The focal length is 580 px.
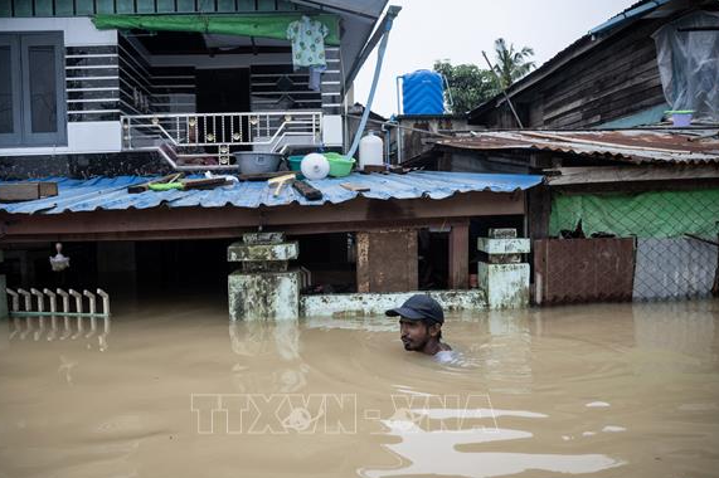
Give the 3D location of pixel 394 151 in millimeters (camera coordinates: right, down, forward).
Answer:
(1339, -3330, 22077)

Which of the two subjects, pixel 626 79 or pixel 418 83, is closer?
pixel 626 79

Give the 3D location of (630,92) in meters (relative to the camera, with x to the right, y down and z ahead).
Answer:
(5.63, -3.05, 12.20)

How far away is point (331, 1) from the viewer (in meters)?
9.75

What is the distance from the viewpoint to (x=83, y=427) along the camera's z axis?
3736 millimetres

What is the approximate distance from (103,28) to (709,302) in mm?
10291

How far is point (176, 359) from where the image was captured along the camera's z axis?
17.9 feet

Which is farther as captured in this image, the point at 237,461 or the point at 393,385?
the point at 393,385

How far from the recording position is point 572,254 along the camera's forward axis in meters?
7.87

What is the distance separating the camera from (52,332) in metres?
6.58

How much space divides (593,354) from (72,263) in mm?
10674

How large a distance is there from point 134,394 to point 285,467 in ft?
5.81

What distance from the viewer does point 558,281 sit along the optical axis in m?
7.89

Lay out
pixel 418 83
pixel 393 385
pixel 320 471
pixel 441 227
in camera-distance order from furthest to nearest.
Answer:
1. pixel 418 83
2. pixel 441 227
3. pixel 393 385
4. pixel 320 471

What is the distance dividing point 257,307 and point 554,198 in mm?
4379

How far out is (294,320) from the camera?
7.16 metres

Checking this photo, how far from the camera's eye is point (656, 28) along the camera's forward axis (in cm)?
1115

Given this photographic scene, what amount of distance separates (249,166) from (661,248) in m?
6.26

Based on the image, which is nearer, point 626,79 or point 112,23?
point 112,23

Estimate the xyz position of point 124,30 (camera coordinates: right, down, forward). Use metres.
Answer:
(-4.13, -3.65, 10.07)

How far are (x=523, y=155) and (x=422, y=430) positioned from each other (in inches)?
225

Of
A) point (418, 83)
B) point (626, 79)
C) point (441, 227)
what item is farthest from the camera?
point (418, 83)

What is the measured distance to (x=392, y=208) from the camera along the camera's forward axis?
741 centimetres
